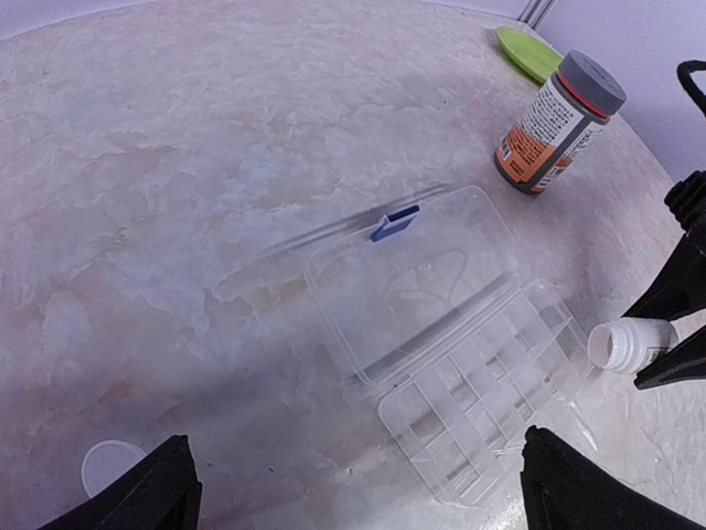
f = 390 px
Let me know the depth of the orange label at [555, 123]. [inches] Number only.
8.9
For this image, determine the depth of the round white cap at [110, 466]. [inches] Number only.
4.7
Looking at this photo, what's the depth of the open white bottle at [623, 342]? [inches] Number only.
6.8
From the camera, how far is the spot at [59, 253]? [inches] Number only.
6.0
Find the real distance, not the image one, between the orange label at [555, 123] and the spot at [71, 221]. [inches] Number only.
11.7
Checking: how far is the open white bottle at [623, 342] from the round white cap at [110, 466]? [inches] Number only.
9.9
